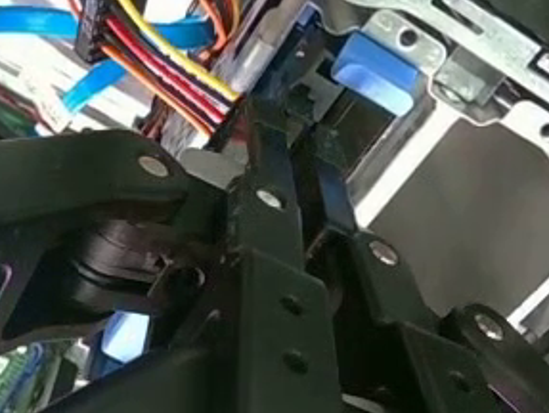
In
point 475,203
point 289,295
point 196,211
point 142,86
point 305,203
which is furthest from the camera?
point 142,86

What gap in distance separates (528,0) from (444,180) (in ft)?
0.484

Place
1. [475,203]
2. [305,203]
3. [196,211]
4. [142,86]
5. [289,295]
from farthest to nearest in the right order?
[142,86]
[475,203]
[305,203]
[196,211]
[289,295]

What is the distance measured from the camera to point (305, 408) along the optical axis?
79 mm

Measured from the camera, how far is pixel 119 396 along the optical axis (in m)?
0.078

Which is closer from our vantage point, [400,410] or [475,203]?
[400,410]

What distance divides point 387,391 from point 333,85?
0.074m

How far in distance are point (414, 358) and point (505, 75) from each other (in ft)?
0.249

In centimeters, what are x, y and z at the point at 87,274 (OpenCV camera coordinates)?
(-2.7, 1.0, 11.0)

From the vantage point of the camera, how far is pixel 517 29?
13.7 centimetres

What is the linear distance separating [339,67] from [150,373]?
0.085 metres

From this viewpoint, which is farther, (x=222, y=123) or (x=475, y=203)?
(x=475, y=203)

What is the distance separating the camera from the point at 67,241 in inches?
4.09

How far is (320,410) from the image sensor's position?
0.080 metres

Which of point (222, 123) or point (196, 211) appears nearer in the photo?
point (196, 211)

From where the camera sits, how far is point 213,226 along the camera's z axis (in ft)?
0.389

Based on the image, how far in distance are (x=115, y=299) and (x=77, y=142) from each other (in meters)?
0.024

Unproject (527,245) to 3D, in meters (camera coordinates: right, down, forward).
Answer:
(0.064, 0.010, 0.196)

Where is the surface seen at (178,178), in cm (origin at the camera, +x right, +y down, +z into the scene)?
(-1.5, -0.4, 11.5)

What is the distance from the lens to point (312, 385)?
0.082 m

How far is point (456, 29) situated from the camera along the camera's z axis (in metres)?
0.138

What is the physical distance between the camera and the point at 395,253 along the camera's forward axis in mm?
135

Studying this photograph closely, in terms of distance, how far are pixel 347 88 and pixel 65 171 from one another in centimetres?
7.4
